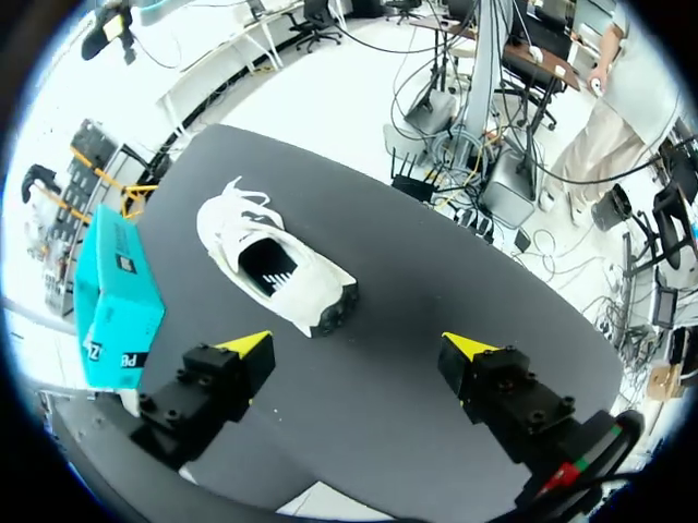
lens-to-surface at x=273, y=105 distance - 169 cm.
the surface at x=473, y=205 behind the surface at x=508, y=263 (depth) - 68 cm.
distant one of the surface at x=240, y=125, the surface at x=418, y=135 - The surface at x=240, y=125.
